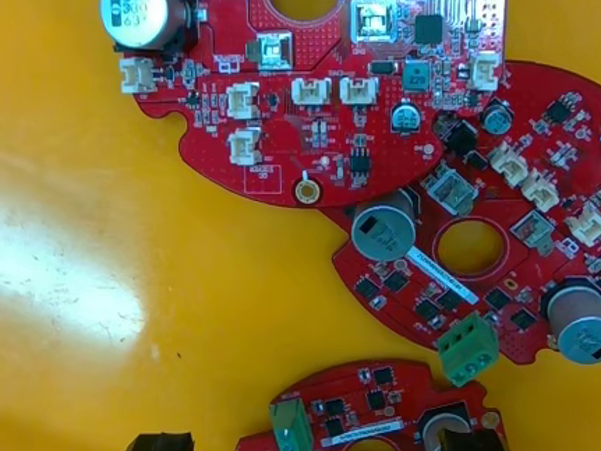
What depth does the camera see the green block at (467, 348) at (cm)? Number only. 15.8
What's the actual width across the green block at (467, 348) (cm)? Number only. 1.9
